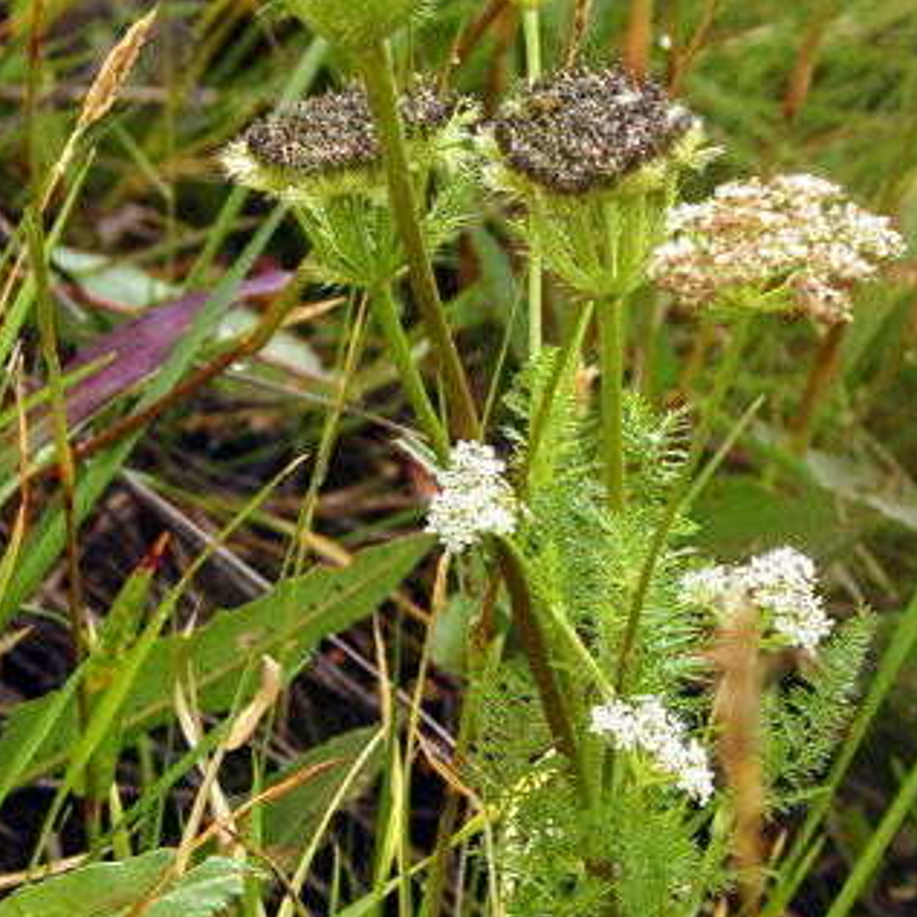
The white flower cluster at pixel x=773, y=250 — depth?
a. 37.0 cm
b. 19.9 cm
a
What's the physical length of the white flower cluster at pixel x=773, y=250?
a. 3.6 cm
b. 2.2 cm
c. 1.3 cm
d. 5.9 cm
a
